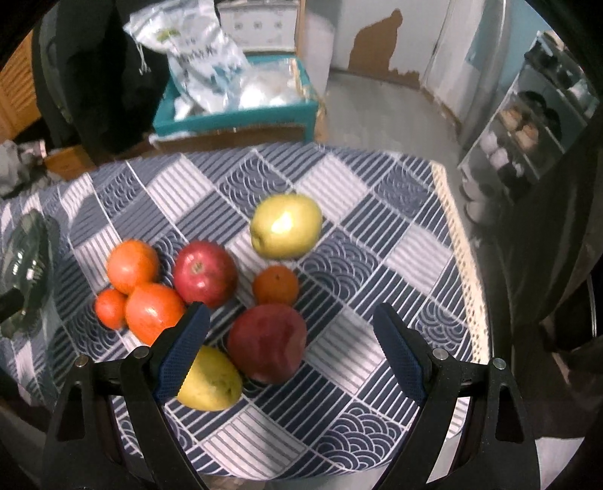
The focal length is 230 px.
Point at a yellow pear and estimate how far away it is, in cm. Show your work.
Pixel: (285, 227)
Edge pixels: (250, 226), (321, 226)
Span in the image = 321 − 250 = 71 px
True span ≈ 7.2 cm
Distance = focal length × true span / span in the image = 230 × 7.2 / 71 = 23.3 cm
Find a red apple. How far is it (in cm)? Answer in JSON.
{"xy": [267, 339], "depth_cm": 16.8}
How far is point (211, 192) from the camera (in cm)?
29.1
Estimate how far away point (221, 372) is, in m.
0.162
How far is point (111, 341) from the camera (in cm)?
20.0
